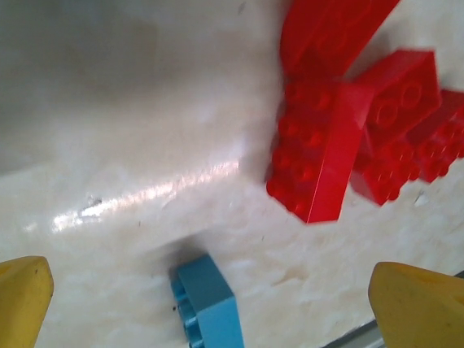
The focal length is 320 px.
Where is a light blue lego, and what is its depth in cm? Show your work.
Location: (207, 308)
Edge pixels: (180, 316), (235, 300)
Span in pixels = sqrt((235 - 180)**2 + (316 - 300)**2) = 57 px
True span ~ 2.6 cm
Depth = focal length * true span / span in pixels = 320 * 2.6 / 57 = 14.6 cm
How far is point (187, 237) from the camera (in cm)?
16.1
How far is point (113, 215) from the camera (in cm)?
14.2
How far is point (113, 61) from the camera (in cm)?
12.0
